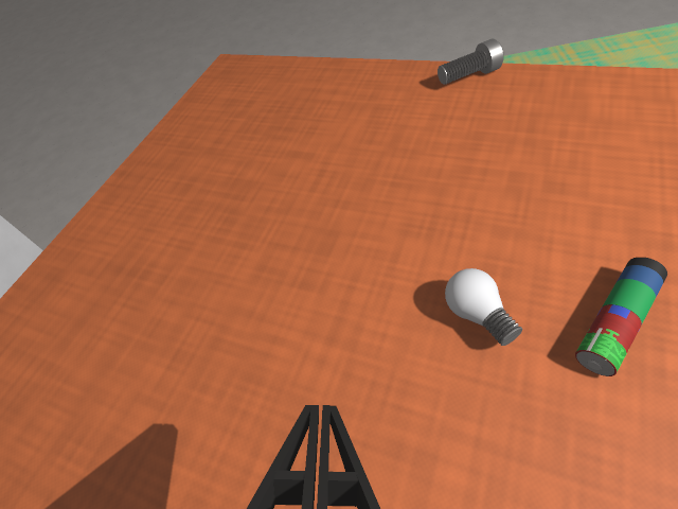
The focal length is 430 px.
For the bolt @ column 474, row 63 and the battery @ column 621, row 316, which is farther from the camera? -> the bolt
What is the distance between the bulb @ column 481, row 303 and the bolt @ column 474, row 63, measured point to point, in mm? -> 231mm
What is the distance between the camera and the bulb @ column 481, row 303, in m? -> 0.217m
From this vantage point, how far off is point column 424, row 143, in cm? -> 33.0cm
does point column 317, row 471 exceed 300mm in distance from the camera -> no
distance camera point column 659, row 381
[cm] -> 20.2cm
